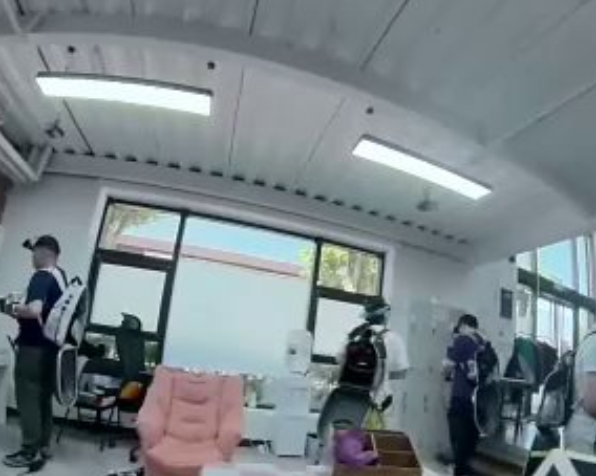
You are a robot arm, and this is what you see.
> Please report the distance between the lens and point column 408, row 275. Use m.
Estimated at 4.09m.
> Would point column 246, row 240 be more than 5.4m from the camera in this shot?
No.
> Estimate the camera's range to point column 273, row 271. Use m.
Roughly 3.94m.
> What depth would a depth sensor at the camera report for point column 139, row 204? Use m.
I'd say 3.71m.
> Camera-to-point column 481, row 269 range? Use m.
Close to 4.48m.
